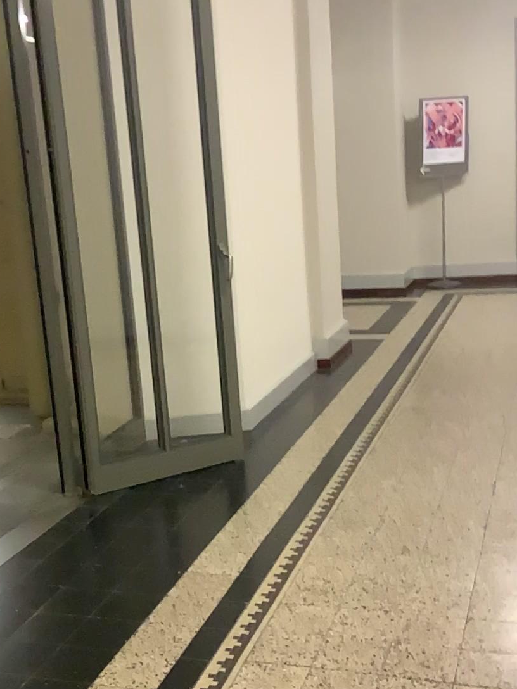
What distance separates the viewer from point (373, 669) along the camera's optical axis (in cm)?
290

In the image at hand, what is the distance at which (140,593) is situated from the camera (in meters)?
3.53

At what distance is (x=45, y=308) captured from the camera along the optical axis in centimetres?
447

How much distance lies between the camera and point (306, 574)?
11.8 ft

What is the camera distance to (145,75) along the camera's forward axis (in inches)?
179

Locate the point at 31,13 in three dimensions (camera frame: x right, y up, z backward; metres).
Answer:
(-0.94, 1.37, -4.17)

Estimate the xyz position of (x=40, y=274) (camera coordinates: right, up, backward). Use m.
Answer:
(-0.96, 0.31, -4.42)

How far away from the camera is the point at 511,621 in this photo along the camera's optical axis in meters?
3.14

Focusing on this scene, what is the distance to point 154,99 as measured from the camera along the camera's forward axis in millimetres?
4579

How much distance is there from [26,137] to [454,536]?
7.85ft

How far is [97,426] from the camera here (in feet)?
15.8

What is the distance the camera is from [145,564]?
3.77 metres

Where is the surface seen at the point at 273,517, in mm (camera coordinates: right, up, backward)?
(62, -709, -4142)
